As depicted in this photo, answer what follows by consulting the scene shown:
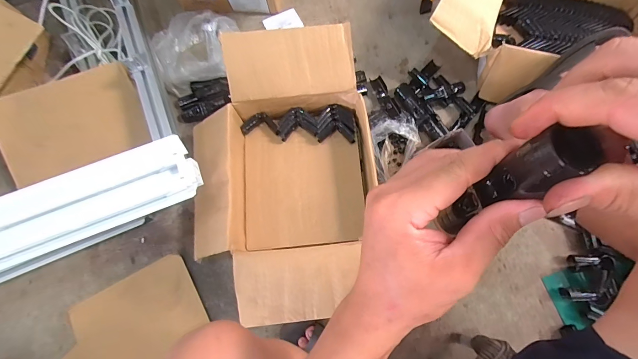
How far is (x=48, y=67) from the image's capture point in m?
0.970

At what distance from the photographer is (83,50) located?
3.012 ft

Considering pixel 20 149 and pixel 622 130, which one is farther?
pixel 20 149

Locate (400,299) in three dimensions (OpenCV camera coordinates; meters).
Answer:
(0.052, 0.075, 0.193)

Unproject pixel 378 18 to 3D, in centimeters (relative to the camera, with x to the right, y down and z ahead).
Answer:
(17.3, -45.1, 89.9)

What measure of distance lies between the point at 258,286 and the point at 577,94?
54.9cm

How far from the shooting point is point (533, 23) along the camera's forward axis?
0.764m

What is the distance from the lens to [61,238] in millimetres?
455

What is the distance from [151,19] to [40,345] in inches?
34.62

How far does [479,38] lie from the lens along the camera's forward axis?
2.287 ft

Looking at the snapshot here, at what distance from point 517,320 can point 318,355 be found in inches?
23.97

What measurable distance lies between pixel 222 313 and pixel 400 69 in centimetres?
73.2

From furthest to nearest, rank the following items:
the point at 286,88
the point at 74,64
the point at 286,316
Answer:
the point at 74,64 → the point at 286,88 → the point at 286,316

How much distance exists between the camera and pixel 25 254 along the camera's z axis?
0.398 metres

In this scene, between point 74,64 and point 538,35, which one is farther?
point 74,64

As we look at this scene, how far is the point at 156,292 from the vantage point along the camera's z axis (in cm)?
72.0

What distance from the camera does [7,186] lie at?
87.9 cm

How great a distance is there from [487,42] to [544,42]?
0.181m

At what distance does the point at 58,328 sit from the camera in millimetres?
722

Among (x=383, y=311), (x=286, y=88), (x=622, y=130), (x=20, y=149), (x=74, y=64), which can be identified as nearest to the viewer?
(x=622, y=130)

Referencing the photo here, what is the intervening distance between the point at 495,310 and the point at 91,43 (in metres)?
1.208

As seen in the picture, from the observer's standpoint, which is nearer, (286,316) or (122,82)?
(286,316)

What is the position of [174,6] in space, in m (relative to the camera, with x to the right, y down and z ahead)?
(-0.446, -0.540, 1.058)
